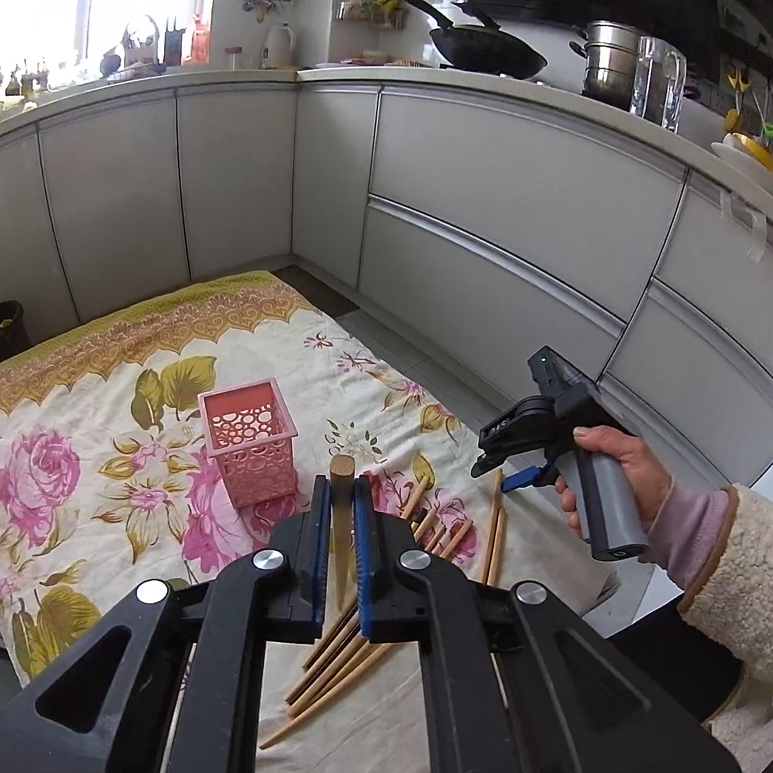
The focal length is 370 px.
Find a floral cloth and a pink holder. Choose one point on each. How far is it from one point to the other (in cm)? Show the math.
Floral cloth: pixel (102, 437), depth ≈ 39.8 cm
Pink holder: pixel (251, 445), depth ≈ 30.0 cm
Gap across the image ≈ 22.9 cm
Depth gap = 39.8 - 30.0 = 9.8 cm
Total distance = √(gap across the image² + depth gap²) = √(22.9² + 9.8²) = 24.9 cm
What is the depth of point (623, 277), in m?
0.507
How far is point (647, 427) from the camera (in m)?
0.566
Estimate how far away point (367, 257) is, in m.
1.043
